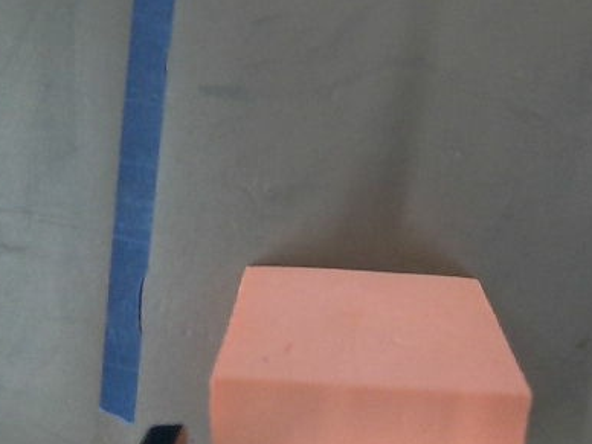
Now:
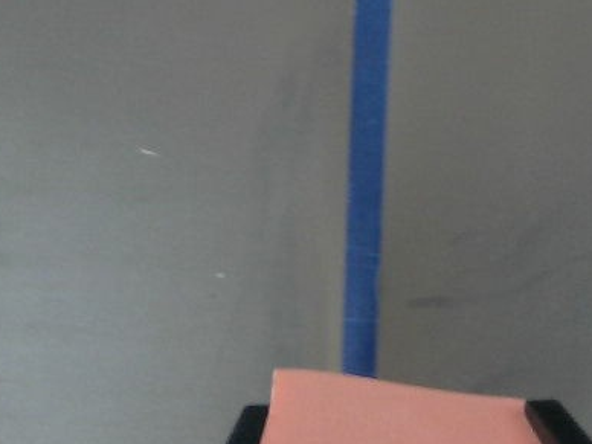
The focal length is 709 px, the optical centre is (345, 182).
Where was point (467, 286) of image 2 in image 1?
[269, 77]
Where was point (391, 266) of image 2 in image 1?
[183, 42]
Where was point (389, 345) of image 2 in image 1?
[176, 136]
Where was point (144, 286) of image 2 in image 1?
out of view
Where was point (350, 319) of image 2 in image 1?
[133, 99]
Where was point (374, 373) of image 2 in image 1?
[157, 165]
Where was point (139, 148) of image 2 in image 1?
out of view
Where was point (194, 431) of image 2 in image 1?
out of view
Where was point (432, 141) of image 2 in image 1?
out of view
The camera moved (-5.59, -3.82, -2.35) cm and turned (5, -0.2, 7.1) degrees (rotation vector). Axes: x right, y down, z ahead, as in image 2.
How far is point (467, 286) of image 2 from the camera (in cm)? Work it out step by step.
Same point in image 1: (269, 77)
Lens distortion: small
With the camera's turn undone = (269, 77) rotated by (-5, 0.2, -7.1) degrees = (264, 149)
Shift in x = 264 - 467 = -203 px
Pixels from centre = 264 - 345 = -81 px
Depth = (focal length * move right - pixels from centre * move ahead) / shift = (709 * (-5.59) - (-81) * (-2.35)) / (-203) = (-3963.31 - 190.35) / (-203) = -4153.66 / (-203) = 20.5 cm
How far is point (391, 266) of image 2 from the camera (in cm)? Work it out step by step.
Same point in image 1: (183, 42)
Lens distortion: small
With the camera's turn undone = (183, 42) rotated by (-5, 0.2, -7.1) degrees = (175, 126)
Shift in x = 175 - 391 = -216 px
Pixels from centre = 175 - 345 = -170 px
Depth = (focal length * move right - pixels from centre * move ahead) / shift = (709 * (-5.59) - (-170) * (-2.35)) / (-216) = (-3963.31 - 399.5) / (-216) = -4362.81 / (-216) = 20.2 cm
